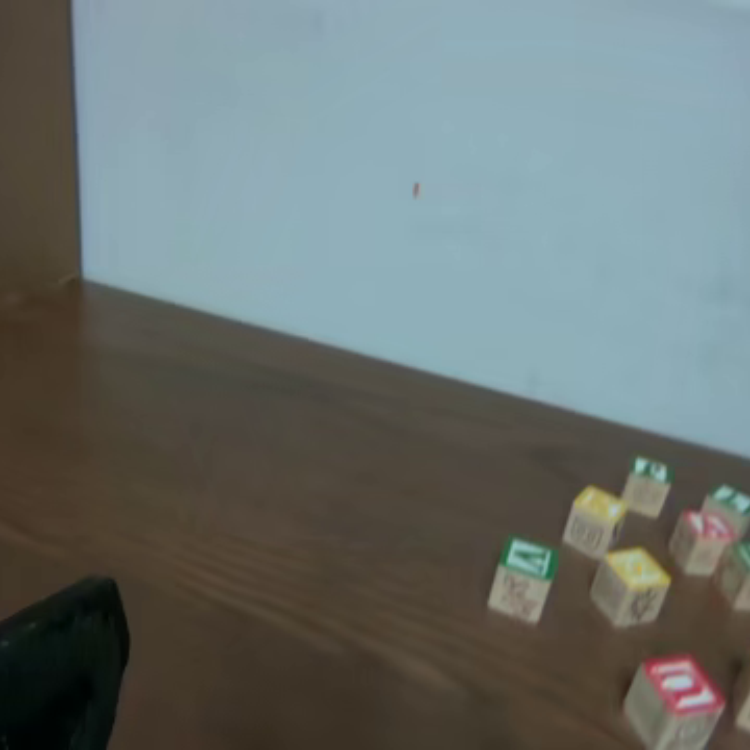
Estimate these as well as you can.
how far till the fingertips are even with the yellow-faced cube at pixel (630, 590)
21.5 cm.
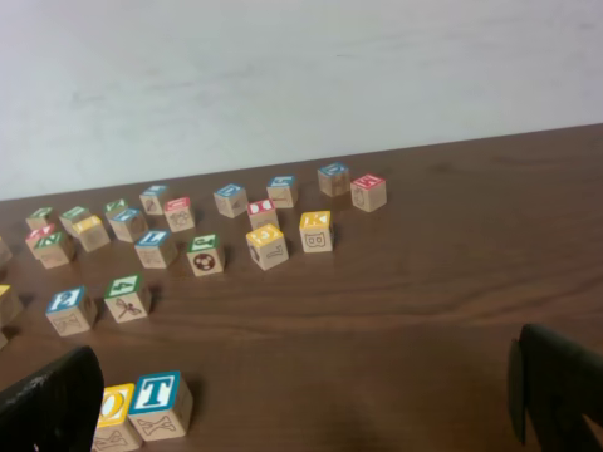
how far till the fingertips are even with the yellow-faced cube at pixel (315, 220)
30.7 cm.
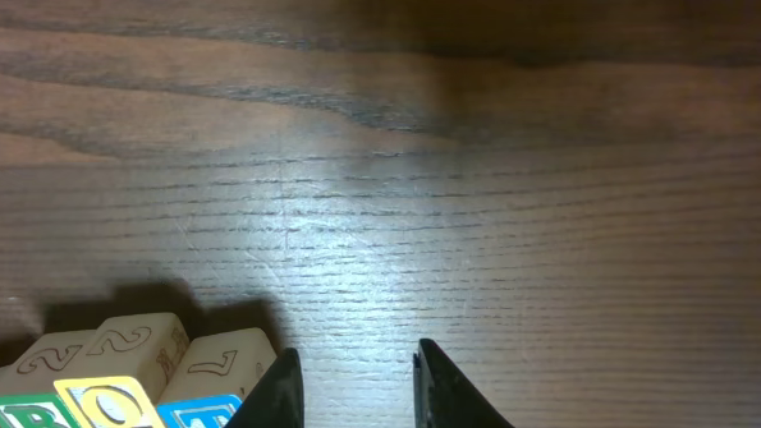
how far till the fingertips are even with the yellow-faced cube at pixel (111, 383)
2.5 cm.
